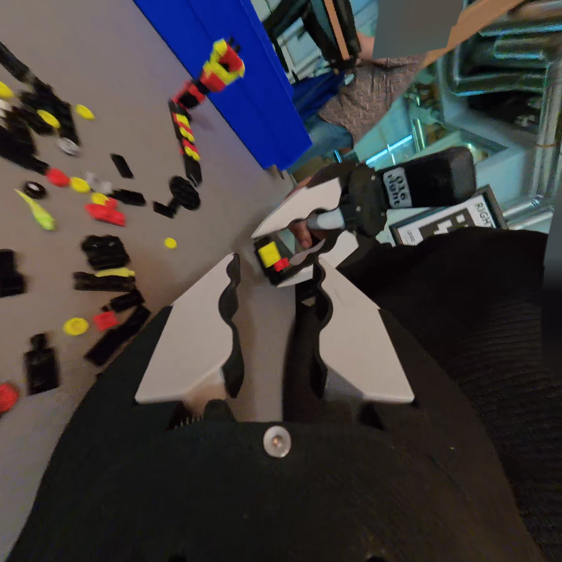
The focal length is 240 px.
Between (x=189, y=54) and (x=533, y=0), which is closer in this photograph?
(x=189, y=54)

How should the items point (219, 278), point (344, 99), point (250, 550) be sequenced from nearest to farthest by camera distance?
point (250, 550) → point (219, 278) → point (344, 99)

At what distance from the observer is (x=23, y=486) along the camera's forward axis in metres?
0.08

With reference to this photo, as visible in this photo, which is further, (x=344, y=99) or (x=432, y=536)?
(x=344, y=99)

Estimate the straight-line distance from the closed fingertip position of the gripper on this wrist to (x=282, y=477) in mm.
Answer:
119

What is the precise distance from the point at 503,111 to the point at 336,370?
441.2 centimetres

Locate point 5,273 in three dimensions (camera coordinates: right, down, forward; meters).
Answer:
(-0.107, -0.003, 0.091)

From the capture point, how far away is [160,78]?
25.4 centimetres

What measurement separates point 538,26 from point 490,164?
108.7cm

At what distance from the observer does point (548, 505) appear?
0.14 metres

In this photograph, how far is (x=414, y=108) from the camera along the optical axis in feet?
15.46

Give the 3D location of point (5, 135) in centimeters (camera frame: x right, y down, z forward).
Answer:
(-12.8, -6.8, 10.9)

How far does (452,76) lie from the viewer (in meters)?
3.02

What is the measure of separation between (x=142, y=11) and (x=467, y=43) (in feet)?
13.84

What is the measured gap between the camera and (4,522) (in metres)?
0.07

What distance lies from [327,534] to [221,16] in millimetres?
432

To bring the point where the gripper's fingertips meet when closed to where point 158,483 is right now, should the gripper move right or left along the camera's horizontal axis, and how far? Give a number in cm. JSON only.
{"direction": "left", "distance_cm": 2.3}

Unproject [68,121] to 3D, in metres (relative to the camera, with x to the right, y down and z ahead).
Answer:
(-0.125, -0.094, 0.139)

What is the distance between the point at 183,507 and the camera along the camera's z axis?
4.1cm

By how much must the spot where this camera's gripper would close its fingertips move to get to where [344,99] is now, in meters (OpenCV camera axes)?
(0.441, -1.235, 1.474)

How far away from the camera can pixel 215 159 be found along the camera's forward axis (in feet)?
0.97

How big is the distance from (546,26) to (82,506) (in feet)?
10.65

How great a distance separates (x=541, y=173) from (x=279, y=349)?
349.2 centimetres

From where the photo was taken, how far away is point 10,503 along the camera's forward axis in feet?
0.25

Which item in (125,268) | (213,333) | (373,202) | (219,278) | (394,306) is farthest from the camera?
(394,306)

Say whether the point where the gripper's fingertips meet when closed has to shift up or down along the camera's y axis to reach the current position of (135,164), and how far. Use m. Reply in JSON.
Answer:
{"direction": "up", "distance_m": 0.074}

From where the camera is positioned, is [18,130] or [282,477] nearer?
[282,477]
